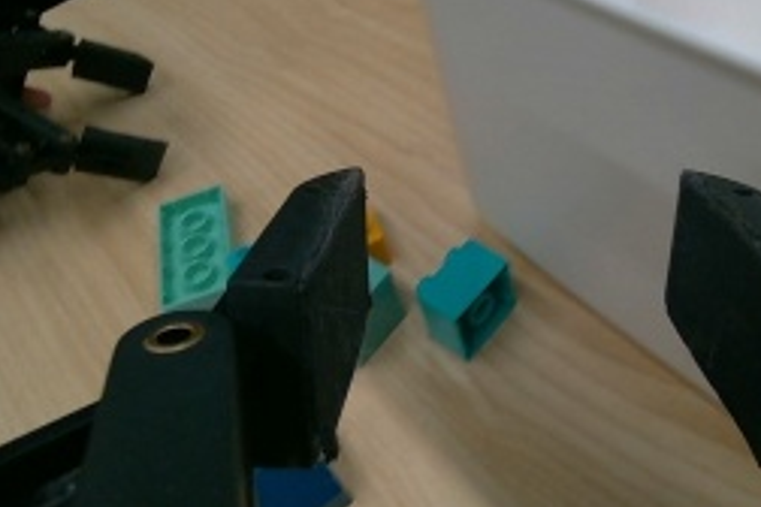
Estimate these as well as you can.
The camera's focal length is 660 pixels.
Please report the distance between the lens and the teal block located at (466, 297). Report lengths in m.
That's 0.233 m.
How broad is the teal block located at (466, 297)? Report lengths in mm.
Close to 41 mm.
